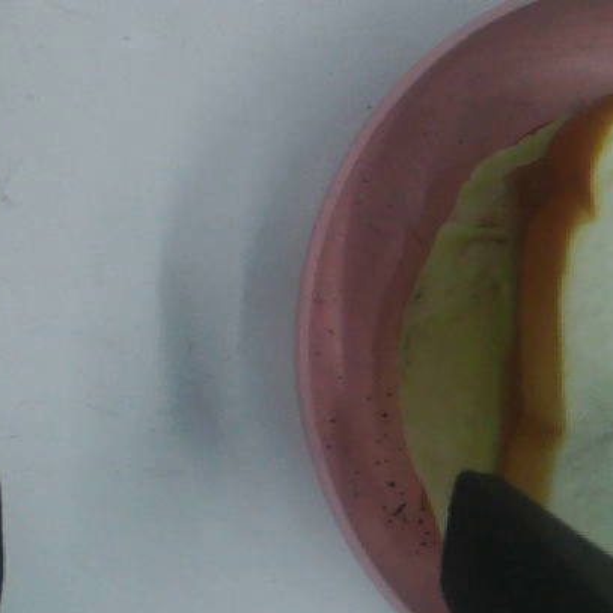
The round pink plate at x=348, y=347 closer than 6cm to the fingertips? no
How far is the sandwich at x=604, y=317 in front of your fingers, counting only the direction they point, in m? 0.076m ahead.
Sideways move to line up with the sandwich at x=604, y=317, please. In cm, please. From here, 9.7cm right.
